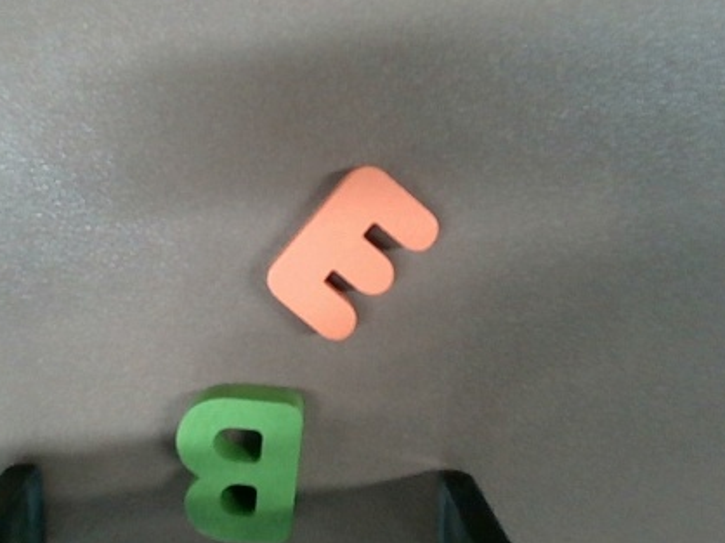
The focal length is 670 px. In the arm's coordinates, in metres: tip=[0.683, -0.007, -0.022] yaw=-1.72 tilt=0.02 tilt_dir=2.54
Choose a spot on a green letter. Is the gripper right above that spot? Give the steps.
Green letter: at (240, 431)
Where the gripper would land: (240, 502)
Error right in the picture ≈ 0.002 m
Error up in the picture ≈ 0.026 m
Picture right, in the arm's axes = (cos(yaw), sin(yaw)) = (cos(-1.72), sin(-1.72)) = (-0.149, -0.989)
Picture up, in the arm's axes = (-sin(yaw), cos(yaw)) = (0.989, -0.149)
Move = error right · picture right + error up · picture up = 0.002 · (-0.149, -0.989) + 0.026 · (0.989, -0.149) = (0.025, -0.006) m
New position = tip + move = (0.683, -0.007) + (0.025, -0.006) = (0.708, -0.013) m
Length of the move = √(0.025² + (-0.006)²) = 0.026 m
Lined up (within 0.02 m)? 0.026 ≥ 0.02, so no
